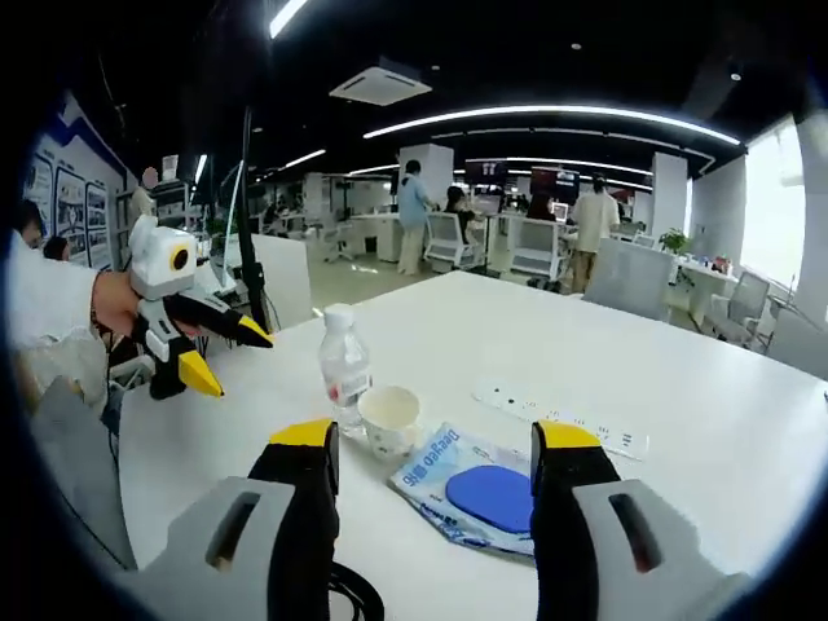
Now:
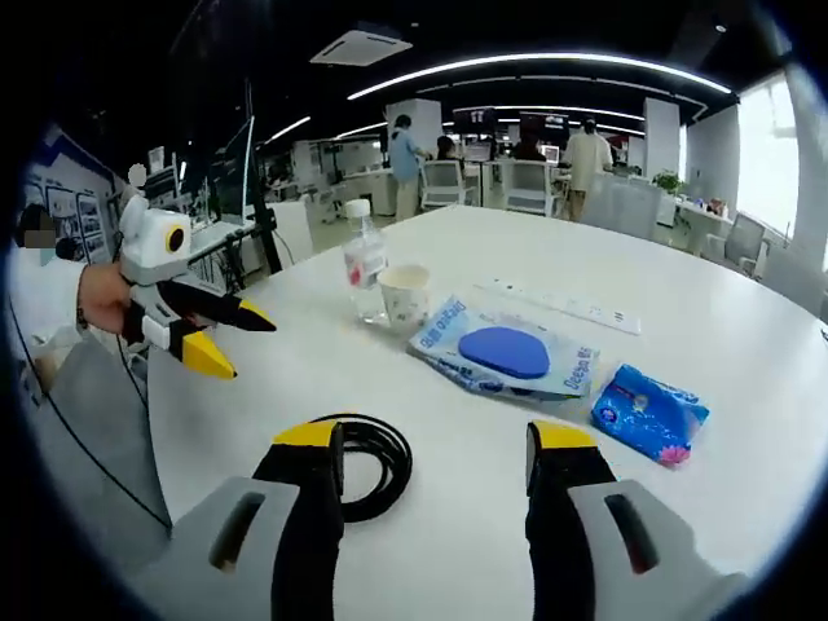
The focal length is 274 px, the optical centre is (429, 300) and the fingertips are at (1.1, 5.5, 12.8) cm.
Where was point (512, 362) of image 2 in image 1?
[504, 516]
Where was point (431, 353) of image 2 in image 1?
[414, 495]
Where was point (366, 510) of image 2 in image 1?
out of view
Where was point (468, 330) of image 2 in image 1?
[459, 469]
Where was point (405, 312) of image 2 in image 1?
[387, 447]
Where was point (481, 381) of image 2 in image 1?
[466, 535]
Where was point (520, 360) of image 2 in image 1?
[513, 512]
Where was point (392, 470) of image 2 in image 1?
[363, 614]
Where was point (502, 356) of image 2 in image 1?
[493, 506]
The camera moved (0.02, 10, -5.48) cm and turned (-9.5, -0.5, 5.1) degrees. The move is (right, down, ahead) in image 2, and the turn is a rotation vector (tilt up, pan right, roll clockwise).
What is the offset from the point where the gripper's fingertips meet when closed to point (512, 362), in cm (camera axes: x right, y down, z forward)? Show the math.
Same point in image 1: (504, 516)
Lens distortion: too large to triangulate
Depth: about 28.1 cm
Right of the camera: about 9.0 cm
Down from the camera: about 6.7 cm
From the fingertips = (right, down, depth) - fingertips = (9.0, 6.7, 28.1) - (1.1, 5.5, 12.8) = (7.9, 1.2, 15.3) cm
Would closing now pinch that exact spot? no
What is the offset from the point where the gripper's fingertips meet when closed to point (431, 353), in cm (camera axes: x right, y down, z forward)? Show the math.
Same point in image 1: (414, 495)
Lens distortion: too large to triangulate
Depth: about 31.6 cm
Right of the camera = (x - centre x) * depth / focal length = (431 - 429) * 31.6 / 274 = 0.2 cm
Down from the camera = (y - centre y) * depth / focal length = (353 - 300) * 31.6 / 274 = 6.1 cm
From the fingertips = (right, down, depth) - fingertips = (0.2, 6.1, 31.6) - (1.1, 5.5, 12.8) = (-0.9, 0.6, 18.8) cm
Would closing now pinch that exact spot? no
